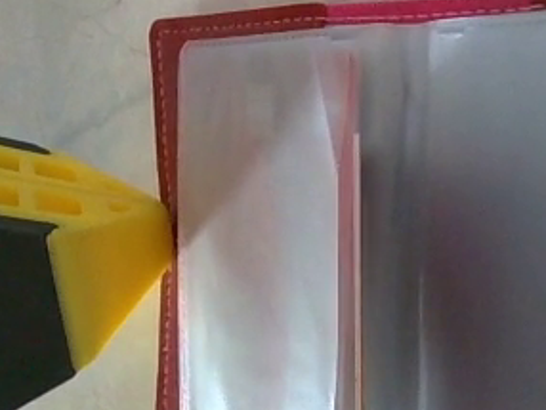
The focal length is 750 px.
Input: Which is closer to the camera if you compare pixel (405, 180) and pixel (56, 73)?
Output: pixel (405, 180)
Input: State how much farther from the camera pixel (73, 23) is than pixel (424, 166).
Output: approximately 9.7 cm
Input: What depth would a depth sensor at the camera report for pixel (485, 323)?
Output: approximately 12.1 cm
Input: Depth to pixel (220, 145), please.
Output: approximately 16.6 cm
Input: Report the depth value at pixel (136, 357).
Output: approximately 21.4 cm
